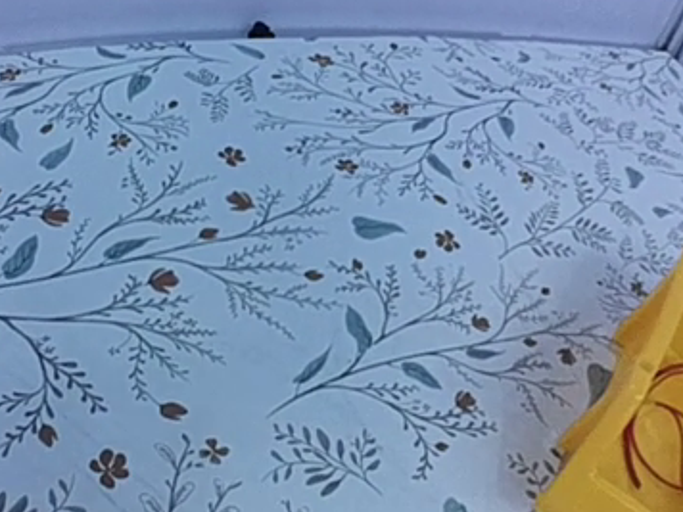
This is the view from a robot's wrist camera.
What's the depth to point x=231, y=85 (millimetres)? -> Its depth is about 448 millimetres.
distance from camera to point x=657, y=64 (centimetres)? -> Roughly 69.3 centimetres from the viewpoint.
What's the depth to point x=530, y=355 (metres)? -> Point x=530, y=355 sits about 0.354 metres away.
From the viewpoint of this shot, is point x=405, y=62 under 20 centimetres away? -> No.
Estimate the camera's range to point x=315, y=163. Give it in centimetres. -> It's 41.3 centimetres away.
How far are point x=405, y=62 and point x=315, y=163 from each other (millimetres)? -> Roughly 172 millimetres in a straight line.
